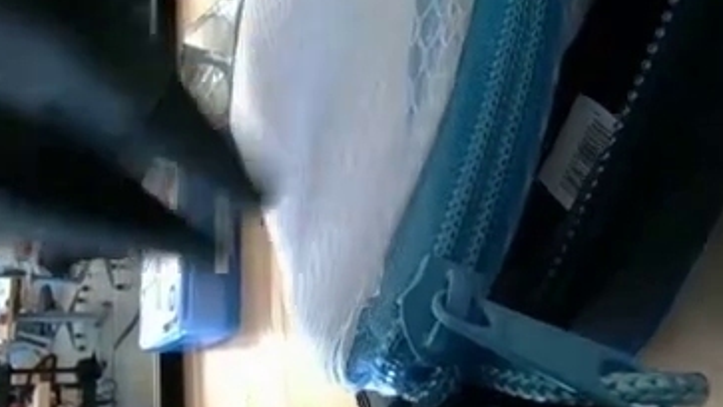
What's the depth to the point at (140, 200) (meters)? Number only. 0.158
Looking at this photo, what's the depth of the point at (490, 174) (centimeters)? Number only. 9.9
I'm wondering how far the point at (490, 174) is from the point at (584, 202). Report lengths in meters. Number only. 0.026
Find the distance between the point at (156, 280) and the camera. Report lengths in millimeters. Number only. 511
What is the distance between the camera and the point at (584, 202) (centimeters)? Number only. 11.4
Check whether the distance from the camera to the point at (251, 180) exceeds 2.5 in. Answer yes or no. Yes.
